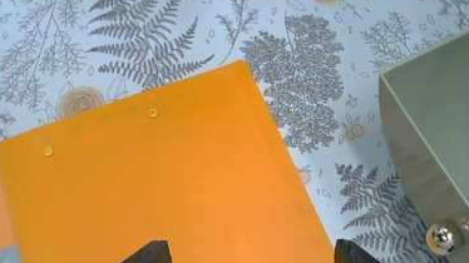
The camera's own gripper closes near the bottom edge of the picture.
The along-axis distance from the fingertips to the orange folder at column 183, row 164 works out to 17.9 cm.
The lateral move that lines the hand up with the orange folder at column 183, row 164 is 5.5 cm to the left.
